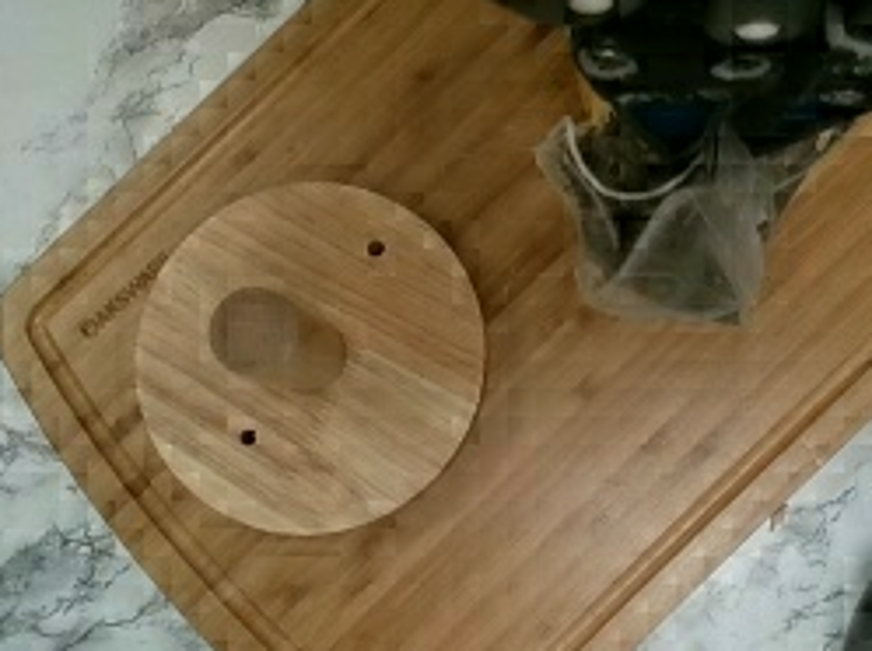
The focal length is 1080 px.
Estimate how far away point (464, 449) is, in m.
0.446
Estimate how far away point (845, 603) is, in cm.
43.9
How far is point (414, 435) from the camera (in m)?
0.424
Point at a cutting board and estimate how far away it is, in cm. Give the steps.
Position in the image: (425, 631)
Edges: (305, 12), (781, 506)
Span in the image = √((781 − 305)² + (506 − 12)²) = 686 px
Actual span ≈ 29.5 cm
Distance from the camera = focal length × actual span ÷ span in the image = 1080 × 29.5 ÷ 686 = 46.4 cm
